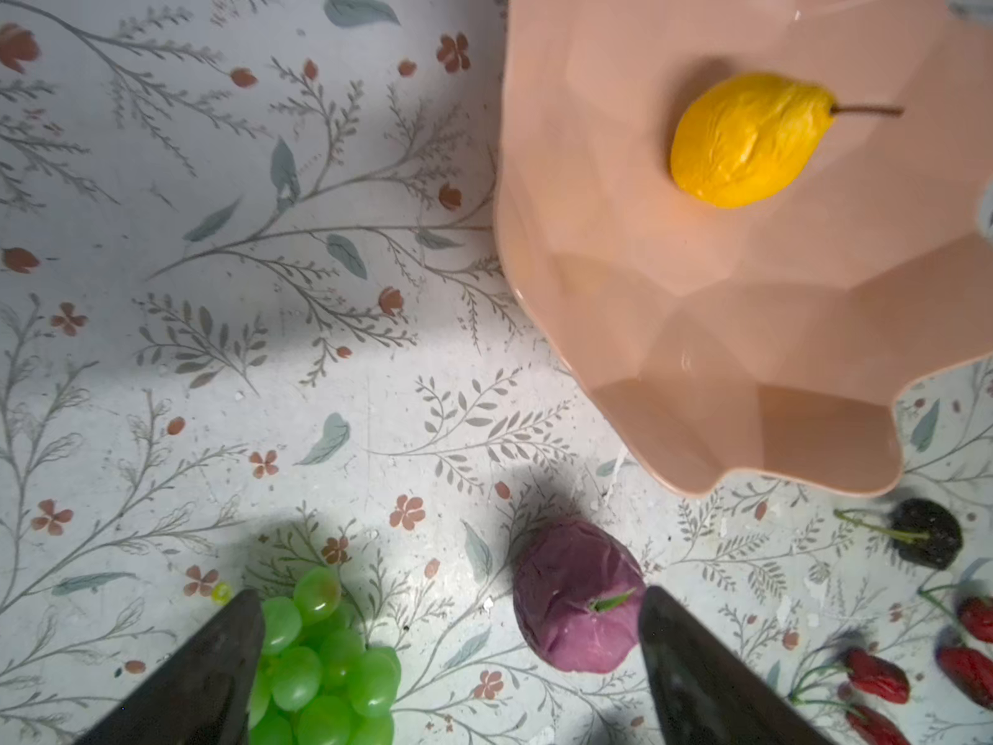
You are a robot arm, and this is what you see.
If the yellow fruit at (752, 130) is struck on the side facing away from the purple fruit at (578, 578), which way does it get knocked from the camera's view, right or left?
Left.

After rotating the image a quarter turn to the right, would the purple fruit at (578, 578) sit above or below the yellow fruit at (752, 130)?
Above.

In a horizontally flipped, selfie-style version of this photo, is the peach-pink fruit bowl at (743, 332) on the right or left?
Left.

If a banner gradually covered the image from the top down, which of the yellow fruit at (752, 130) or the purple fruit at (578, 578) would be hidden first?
The yellow fruit.

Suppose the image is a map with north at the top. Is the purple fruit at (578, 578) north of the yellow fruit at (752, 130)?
No.

